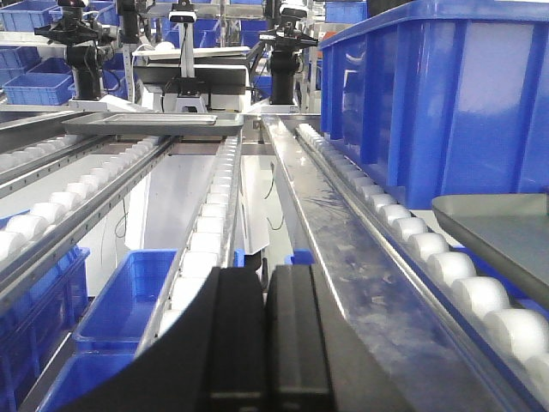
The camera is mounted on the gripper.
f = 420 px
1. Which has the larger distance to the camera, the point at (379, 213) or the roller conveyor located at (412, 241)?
the point at (379, 213)
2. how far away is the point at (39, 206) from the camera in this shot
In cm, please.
roughly 37.1 centimetres
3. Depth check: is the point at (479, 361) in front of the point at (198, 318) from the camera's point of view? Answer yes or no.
no
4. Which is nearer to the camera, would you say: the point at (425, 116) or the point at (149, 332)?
the point at (149, 332)
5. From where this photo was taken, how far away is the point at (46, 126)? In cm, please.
roughly 88.6 centimetres
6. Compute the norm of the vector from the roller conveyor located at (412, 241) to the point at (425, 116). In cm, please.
roughly 10.3 centimetres
